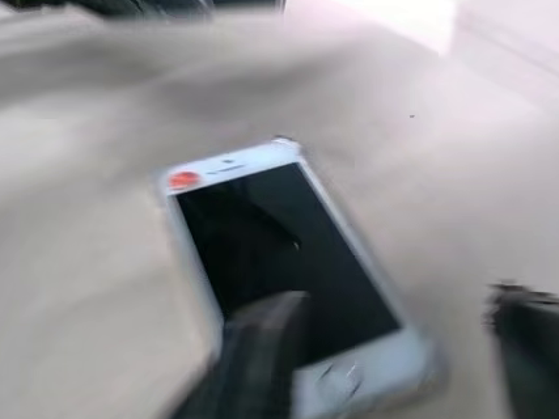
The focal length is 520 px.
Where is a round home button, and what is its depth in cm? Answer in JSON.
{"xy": [342, 380], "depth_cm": 14.3}
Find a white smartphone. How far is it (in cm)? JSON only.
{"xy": [266, 183], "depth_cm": 19.6}
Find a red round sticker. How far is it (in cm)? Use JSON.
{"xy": [185, 180], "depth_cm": 19.7}
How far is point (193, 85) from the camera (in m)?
0.252
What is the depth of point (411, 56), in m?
0.274
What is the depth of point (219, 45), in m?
0.278
